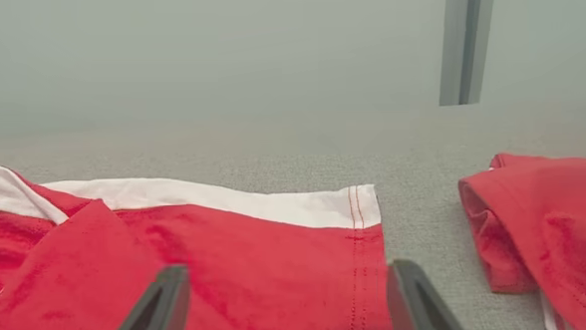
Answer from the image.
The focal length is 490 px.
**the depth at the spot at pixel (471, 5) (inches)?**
29.5in

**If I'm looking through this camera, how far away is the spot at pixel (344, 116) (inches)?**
18.7in

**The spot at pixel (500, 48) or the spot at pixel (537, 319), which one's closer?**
the spot at pixel (537, 319)

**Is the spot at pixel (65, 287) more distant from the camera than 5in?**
yes

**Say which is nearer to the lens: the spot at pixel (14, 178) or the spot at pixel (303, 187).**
the spot at pixel (14, 178)

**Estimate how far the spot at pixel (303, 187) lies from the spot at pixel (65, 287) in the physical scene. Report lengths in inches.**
6.7in

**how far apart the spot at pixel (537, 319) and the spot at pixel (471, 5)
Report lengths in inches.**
24.3in

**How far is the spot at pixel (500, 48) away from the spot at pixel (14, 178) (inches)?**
27.5in

